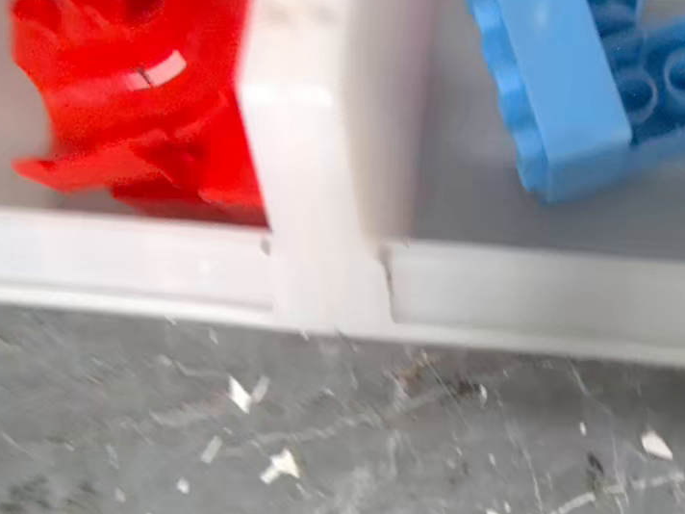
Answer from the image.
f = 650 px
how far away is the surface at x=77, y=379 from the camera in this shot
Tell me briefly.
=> About 0.23 m from the camera.
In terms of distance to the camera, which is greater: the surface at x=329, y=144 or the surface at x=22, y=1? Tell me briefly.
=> Farther: the surface at x=22, y=1
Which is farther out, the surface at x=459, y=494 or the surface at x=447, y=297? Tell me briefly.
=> It would be the surface at x=459, y=494.
